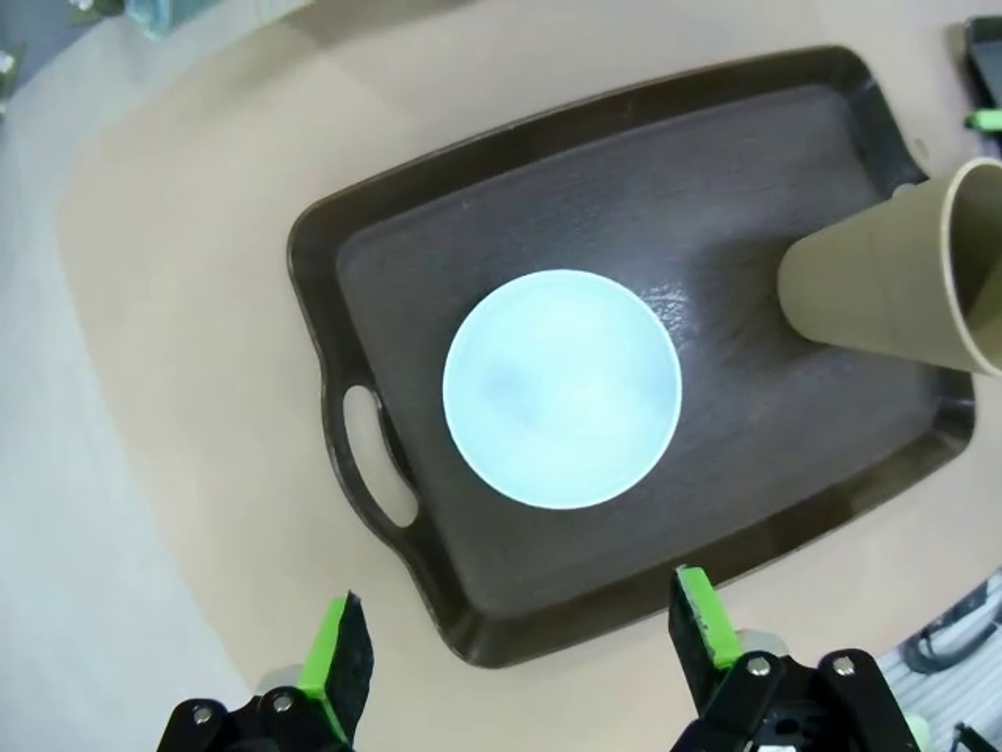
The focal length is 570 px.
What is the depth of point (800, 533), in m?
0.346
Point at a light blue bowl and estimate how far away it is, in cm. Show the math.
Position in the image: (561, 389)
Edges: (442, 390), (681, 390)
Size in the image = 681 - 442 = 239 px
Real size ≈ 12.9 cm
Distance from the camera = focal length × real size / size in the image = 570 × 12.9 / 239 = 30.8 cm
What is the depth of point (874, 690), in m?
0.074
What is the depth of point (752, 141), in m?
0.312
